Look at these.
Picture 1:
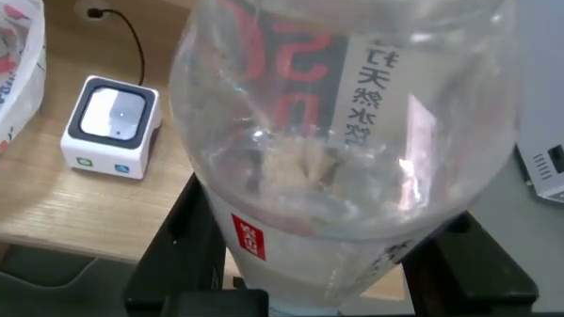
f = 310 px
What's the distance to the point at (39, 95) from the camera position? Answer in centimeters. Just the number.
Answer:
38.0
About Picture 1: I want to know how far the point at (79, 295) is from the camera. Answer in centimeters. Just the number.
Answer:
89.8
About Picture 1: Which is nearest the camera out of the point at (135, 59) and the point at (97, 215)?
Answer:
point at (97, 215)
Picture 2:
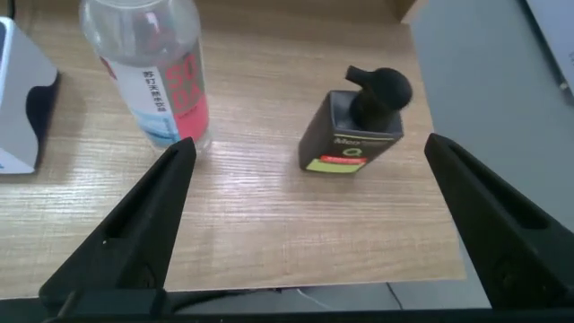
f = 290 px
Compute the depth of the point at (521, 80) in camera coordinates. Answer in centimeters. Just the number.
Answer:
154.0
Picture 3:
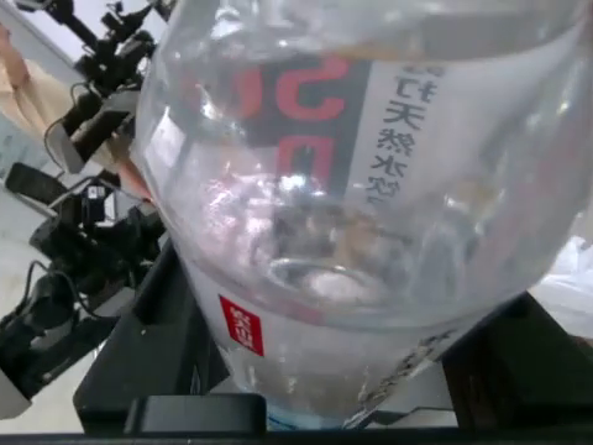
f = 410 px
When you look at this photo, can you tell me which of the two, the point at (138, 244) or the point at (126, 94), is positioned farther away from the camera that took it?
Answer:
point at (126, 94)
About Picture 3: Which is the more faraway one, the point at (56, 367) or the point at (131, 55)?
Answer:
point at (131, 55)
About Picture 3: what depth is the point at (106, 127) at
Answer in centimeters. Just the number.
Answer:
109.1
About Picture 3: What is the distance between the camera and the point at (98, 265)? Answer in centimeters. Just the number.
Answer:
57.4
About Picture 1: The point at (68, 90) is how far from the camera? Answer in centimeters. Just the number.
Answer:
45.2
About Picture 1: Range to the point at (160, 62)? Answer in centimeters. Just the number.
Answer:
53.3
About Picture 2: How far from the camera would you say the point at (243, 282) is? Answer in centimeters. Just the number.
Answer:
26.6
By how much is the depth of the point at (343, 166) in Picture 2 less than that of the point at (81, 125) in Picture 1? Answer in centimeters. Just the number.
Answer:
8.7
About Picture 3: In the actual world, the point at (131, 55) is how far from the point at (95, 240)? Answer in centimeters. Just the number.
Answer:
72.0
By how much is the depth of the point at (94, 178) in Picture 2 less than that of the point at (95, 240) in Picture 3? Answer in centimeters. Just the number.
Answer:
30.5
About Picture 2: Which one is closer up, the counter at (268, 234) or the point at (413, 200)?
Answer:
counter at (268, 234)
